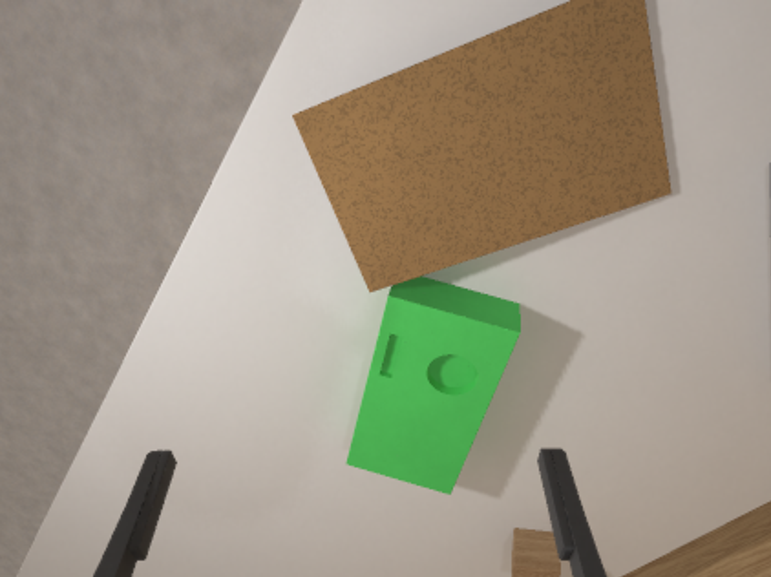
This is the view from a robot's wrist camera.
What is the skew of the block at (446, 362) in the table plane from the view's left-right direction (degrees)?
78 deg.
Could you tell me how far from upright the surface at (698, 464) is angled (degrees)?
90 deg.
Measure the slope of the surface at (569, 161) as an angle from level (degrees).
9 deg.
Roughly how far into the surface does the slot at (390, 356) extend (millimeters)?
6 mm.
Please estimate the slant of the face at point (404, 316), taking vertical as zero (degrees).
90 deg.
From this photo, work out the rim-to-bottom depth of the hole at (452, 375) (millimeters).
10 mm.
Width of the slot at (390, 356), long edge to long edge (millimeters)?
10 mm.
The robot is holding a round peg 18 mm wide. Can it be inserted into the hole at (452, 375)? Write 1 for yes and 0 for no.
1
